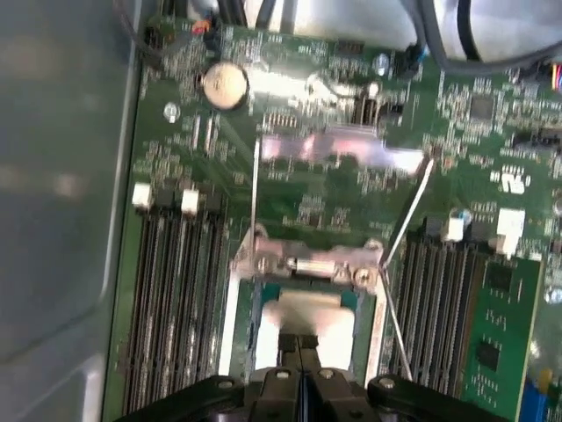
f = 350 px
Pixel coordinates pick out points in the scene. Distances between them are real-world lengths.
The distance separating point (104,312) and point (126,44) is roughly 4.7in.
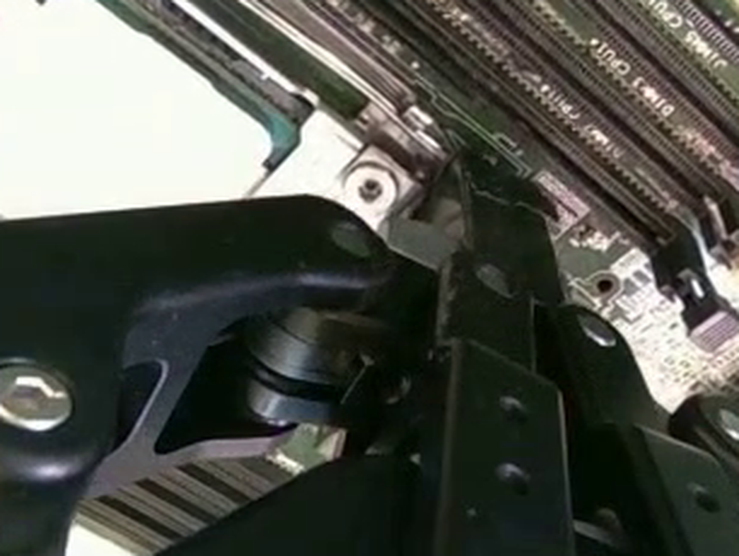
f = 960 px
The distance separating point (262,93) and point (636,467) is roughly 3.2in.
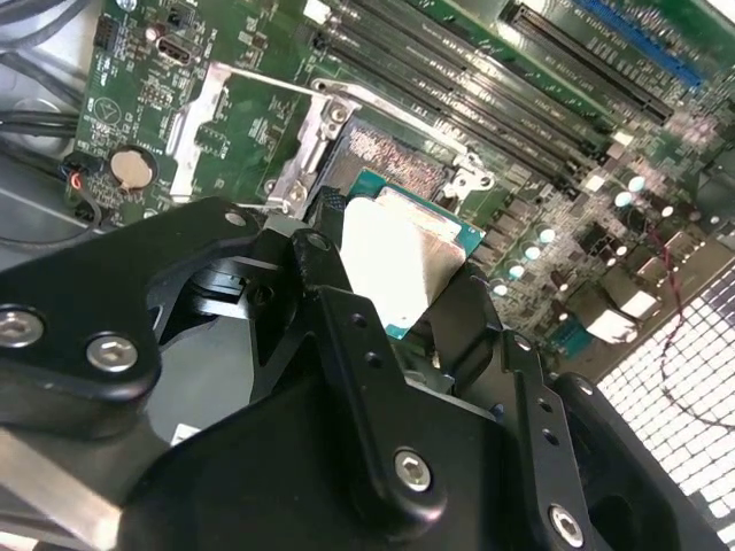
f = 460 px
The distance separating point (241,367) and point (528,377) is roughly 6.2in.
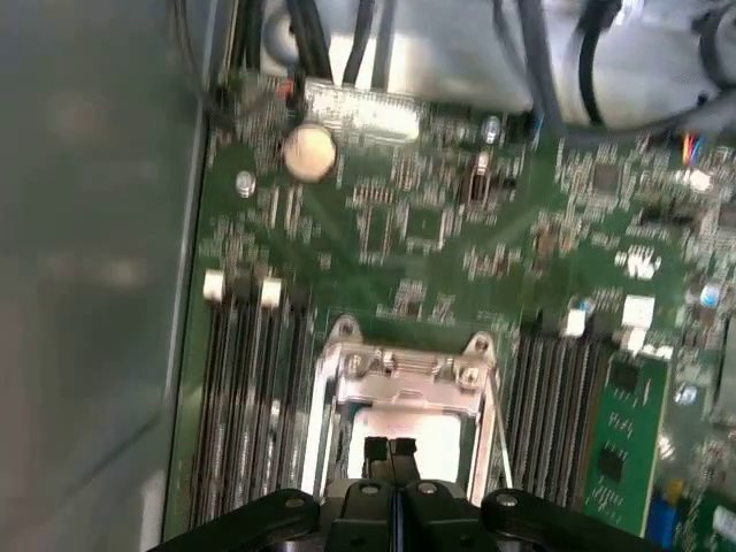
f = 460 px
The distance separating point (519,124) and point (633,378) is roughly 4.2in.
